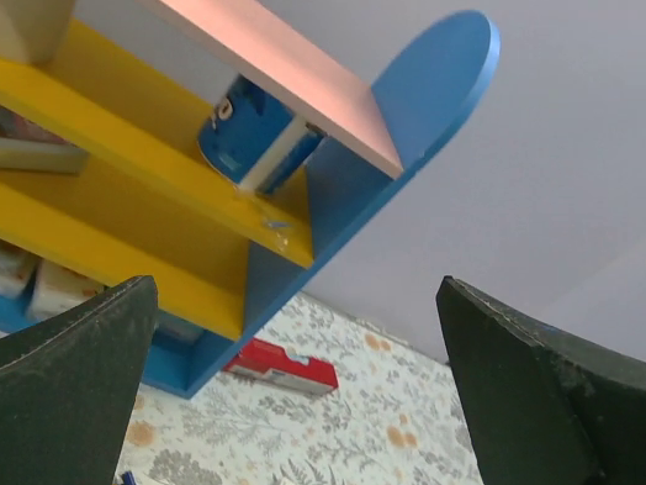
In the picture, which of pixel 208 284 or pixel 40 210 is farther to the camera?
pixel 208 284

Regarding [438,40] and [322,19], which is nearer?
[438,40]

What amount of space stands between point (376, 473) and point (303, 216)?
45.2 centimetres

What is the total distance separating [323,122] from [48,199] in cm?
30.7

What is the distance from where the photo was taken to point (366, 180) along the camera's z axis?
469 mm

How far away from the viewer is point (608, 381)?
2.88 inches

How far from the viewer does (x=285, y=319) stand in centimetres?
85.4

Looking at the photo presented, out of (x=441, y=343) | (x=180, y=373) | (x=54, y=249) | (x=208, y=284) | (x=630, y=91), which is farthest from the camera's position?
(x=441, y=343)

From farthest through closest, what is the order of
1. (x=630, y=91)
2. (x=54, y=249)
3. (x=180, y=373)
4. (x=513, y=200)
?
(x=513, y=200) > (x=630, y=91) > (x=180, y=373) > (x=54, y=249)

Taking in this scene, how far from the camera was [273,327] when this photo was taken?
81.7cm

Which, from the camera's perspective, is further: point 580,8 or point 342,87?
point 580,8

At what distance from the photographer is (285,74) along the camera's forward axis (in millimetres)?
392

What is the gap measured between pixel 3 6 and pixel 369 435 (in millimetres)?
737

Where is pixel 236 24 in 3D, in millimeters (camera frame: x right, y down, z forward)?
(-73, -184, 399)

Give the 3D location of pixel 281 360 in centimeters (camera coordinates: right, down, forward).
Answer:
(-6.0, 17.2, 70.5)

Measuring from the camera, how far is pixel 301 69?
432 mm

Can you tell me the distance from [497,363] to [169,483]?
524 millimetres

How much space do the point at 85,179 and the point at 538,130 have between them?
0.676m

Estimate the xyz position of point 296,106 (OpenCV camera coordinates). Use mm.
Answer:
(-21, -108, 382)

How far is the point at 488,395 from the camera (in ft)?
0.374

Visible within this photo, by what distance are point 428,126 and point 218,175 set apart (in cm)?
20.5

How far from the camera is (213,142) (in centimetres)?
47.3

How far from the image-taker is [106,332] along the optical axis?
0.365ft
